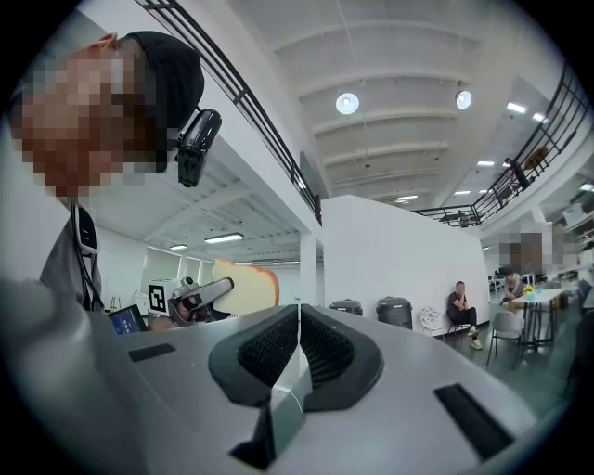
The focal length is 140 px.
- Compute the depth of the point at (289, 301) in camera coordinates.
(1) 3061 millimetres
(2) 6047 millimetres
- 2
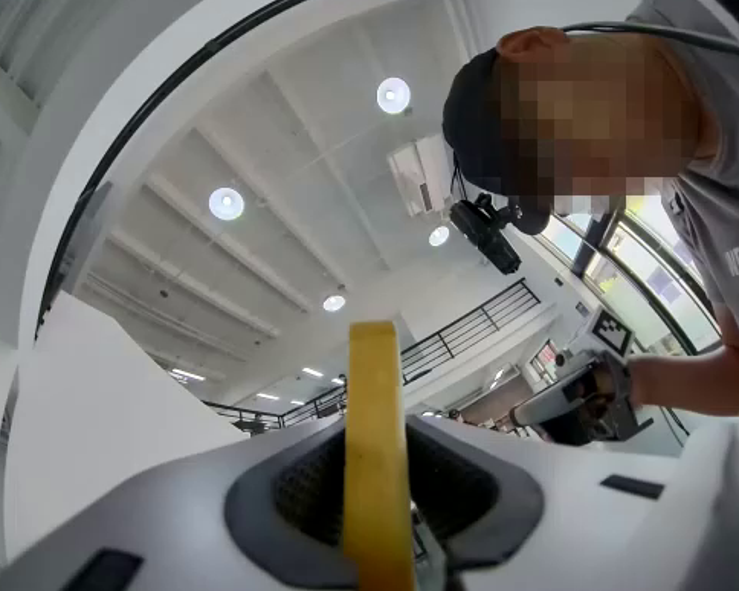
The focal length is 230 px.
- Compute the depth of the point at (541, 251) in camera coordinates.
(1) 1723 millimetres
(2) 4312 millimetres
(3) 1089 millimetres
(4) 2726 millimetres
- 2
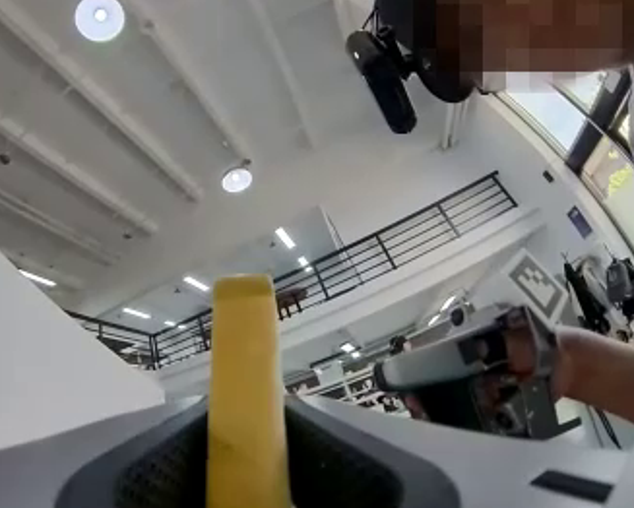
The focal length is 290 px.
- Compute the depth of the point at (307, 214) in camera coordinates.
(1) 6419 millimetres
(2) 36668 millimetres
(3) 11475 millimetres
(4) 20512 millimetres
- 1
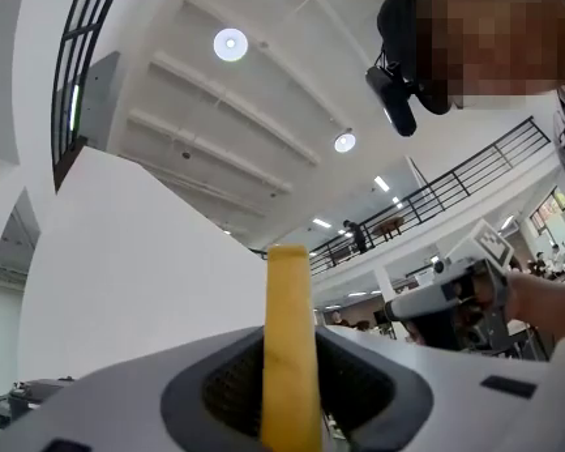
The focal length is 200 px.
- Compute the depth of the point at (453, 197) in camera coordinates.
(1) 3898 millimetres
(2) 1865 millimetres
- 1
